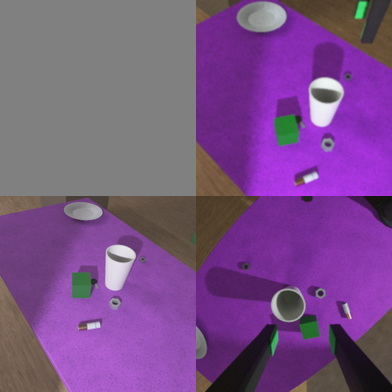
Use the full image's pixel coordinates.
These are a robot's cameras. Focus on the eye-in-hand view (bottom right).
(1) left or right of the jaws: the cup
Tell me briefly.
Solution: Left, no doubt.
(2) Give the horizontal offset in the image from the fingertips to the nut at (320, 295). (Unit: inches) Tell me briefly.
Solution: Around 1.7 inches to the right.
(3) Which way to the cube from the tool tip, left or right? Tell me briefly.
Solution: It's right for the cube.
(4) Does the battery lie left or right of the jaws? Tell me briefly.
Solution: I'm going with right.
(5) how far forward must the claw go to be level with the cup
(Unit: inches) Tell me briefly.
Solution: Approx. 11.2 inches.
